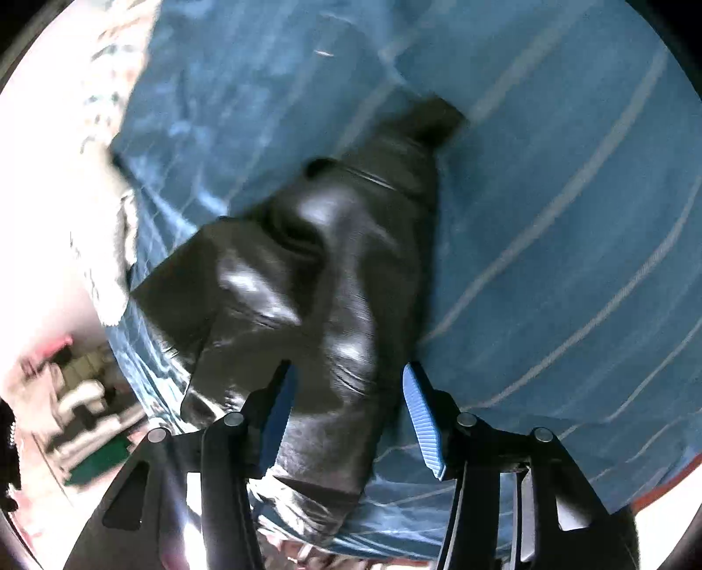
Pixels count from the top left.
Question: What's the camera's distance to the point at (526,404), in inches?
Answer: around 4.5 in

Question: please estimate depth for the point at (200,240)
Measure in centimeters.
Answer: around 15.4 cm

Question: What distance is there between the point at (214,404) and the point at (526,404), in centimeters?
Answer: around 18.2 cm

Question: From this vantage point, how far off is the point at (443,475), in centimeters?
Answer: around 6.2 cm

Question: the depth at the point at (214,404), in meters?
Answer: around 0.141 m

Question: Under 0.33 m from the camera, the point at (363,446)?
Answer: yes

